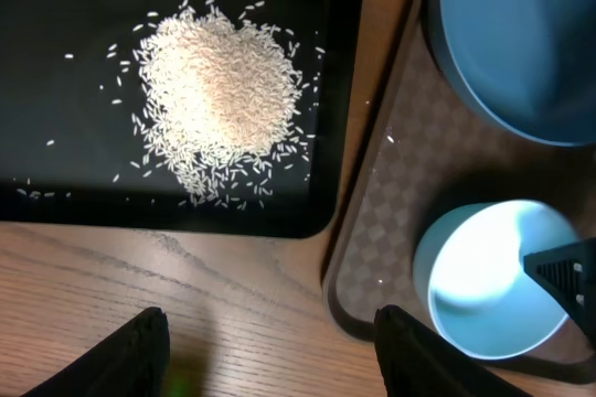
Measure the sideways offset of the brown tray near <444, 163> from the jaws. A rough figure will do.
Roughly 14 centimeters right.

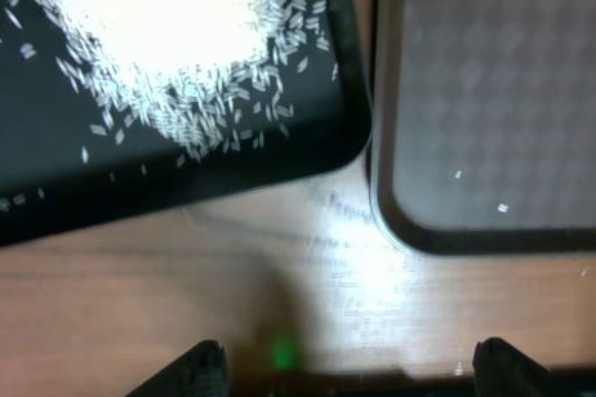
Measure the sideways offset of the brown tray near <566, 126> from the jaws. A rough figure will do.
Roughly 12 centimeters right.

